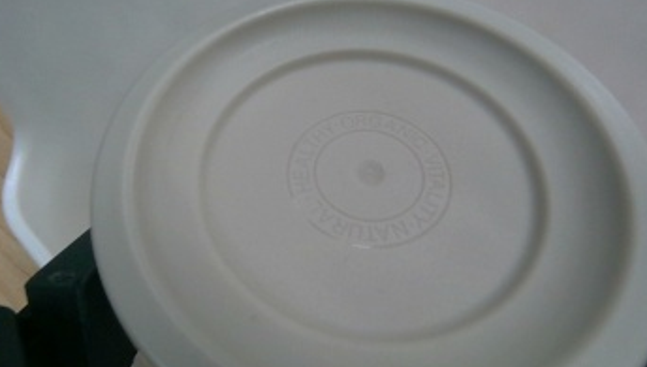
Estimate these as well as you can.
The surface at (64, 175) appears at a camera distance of 4.6 inches.
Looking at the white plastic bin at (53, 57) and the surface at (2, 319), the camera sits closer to the surface at (2, 319).
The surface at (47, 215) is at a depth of 4.3 inches.
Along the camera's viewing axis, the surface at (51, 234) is 4.1 inches out.
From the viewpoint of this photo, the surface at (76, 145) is 4.7 inches away.
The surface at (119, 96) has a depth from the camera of 4.8 inches.
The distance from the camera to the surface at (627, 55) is 4.6 inches.
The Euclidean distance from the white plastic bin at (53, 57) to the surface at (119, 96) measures 0.9 inches.
